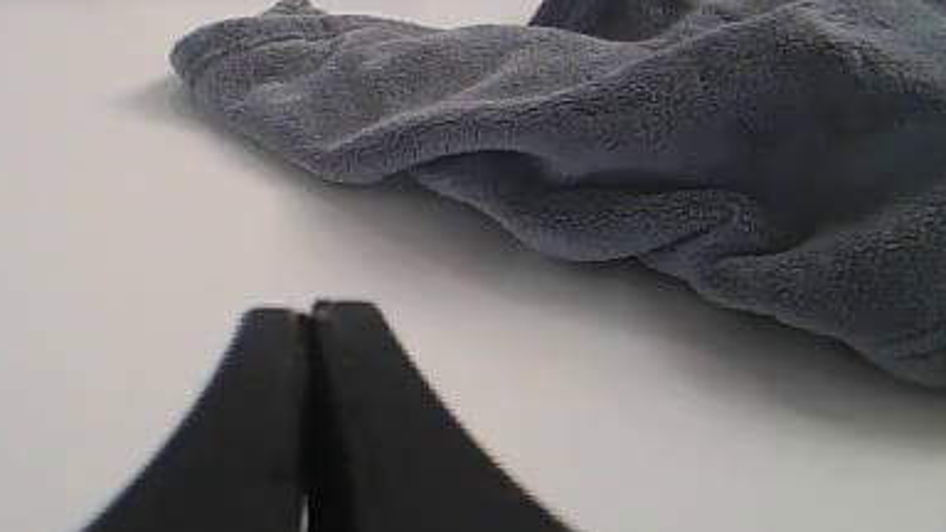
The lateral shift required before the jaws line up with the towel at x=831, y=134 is 0.172 meters right.
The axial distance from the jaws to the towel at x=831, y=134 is 0.270 meters.
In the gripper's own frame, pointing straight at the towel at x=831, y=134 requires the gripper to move down.
